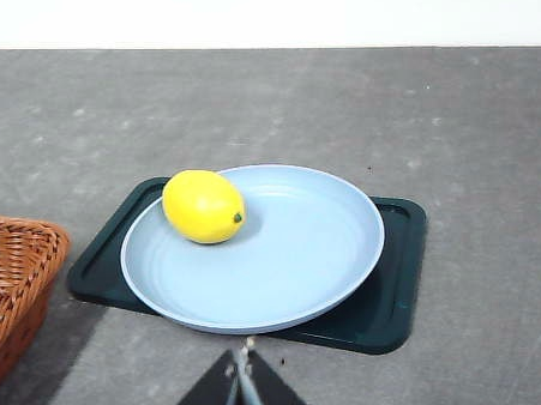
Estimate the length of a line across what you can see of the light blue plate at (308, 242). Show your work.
True span ≈ 19.1 cm
Opposite edges: (121, 249), (382, 249)
Span in pixels = 382 - 121 = 261 px
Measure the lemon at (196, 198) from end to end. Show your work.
True span ≈ 6.5 cm
Opposite edges: (174, 177), (233, 235)
Span in pixels = √((233 - 174)² + (235 - 177)²) = 83 px
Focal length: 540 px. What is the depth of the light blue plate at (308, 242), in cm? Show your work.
Distance from the camera = focal length · true span / span in pixels = 540 · 19.1 / 261 = 39.5 cm
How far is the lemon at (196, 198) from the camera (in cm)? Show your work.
Distance from the camera = focal length · true span / span in pixels = 540 · 6.5 / 83 = 42.3 cm
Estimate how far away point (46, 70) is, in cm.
78.7
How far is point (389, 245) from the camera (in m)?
0.419
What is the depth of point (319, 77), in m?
0.664
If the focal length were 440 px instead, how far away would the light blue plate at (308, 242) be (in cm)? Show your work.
Distance from the camera = focal length · true span / span in pixels = 440 · 19.1 / 261 = 32.2 cm
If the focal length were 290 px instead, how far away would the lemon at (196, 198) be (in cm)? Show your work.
Distance from the camera = focal length · true span / span in pixels = 290 · 6.5 / 83 = 22.7 cm
